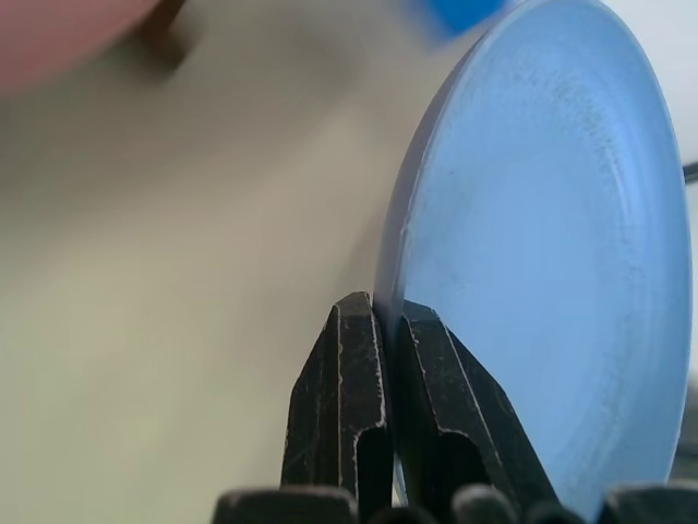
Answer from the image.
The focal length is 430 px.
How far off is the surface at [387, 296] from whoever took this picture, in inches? About 3.2 in.
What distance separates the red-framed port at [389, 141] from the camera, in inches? I can't tell, because I don't see any red-framed port.
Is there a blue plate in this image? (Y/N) Y
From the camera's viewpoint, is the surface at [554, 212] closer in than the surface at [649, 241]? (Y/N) Y
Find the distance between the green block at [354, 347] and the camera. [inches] I can't spot any green block.
